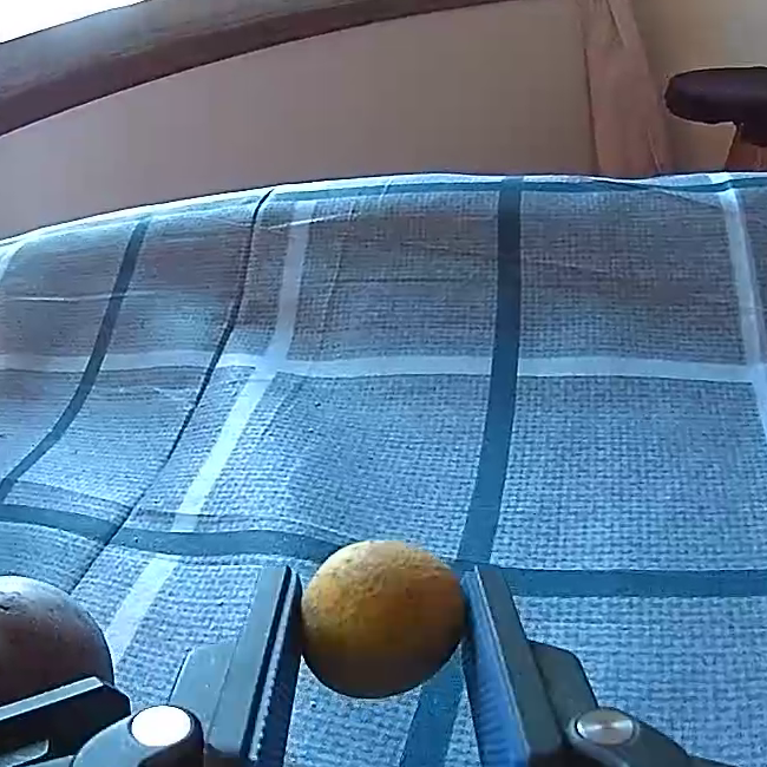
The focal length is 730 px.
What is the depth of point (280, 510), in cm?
24.3
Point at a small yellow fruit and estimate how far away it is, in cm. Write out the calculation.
Pixel: (381, 611)
Opposite edges: (302, 619), (464, 619)
Size in pixels = 464 - 302 = 162 px
True size: about 2.5 cm
Depth = focal length * true size / size in pixels = 730 * 2.5 / 162 = 11.3 cm
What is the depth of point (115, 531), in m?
0.257
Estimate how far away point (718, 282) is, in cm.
28.2
